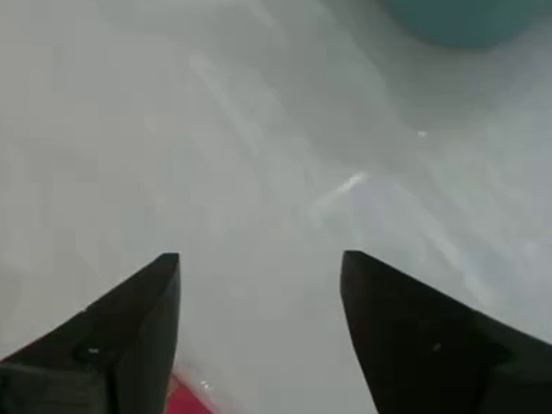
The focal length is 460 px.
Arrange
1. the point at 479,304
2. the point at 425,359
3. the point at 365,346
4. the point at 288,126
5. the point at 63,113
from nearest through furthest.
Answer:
1. the point at 425,359
2. the point at 365,346
3. the point at 479,304
4. the point at 288,126
5. the point at 63,113

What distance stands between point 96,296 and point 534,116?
12.23 inches

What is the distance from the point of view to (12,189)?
357 millimetres

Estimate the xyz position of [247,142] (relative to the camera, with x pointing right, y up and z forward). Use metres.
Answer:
(-0.021, 0.046, 0.323)

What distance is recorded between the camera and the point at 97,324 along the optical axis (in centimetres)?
6.6

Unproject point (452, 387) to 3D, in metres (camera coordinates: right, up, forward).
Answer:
(0.024, -0.025, 0.069)

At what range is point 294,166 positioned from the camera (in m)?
0.31

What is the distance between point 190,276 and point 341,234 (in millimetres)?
106

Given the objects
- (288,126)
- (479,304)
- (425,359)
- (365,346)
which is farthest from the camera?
(288,126)

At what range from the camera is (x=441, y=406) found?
72 mm

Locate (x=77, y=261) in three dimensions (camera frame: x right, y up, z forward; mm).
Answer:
(-152, -42, 338)

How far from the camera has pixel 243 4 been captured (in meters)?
0.34

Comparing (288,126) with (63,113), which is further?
(63,113)

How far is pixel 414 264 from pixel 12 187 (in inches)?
12.28

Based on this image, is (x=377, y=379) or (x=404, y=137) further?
(x=404, y=137)

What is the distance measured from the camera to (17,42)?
1.231 feet

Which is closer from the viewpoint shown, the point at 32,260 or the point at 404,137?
the point at 404,137

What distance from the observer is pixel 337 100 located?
0.31 m

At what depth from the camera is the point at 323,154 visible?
0.31 meters

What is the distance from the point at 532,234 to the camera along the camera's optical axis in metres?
0.28

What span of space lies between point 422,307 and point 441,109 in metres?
0.25

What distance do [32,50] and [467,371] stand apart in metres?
0.42

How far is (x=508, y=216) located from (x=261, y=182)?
0.15 m
